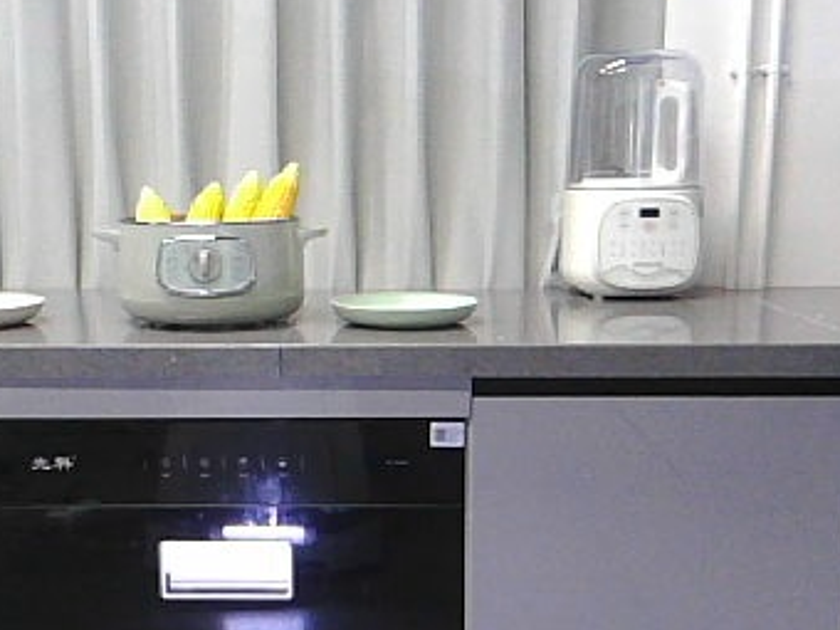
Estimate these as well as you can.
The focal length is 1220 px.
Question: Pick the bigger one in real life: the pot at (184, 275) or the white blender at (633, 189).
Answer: The white blender.

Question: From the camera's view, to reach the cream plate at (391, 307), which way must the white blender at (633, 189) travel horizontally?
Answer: Left.

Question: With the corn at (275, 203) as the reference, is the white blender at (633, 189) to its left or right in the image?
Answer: Right.

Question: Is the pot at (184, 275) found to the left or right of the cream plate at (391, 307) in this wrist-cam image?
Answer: Left.

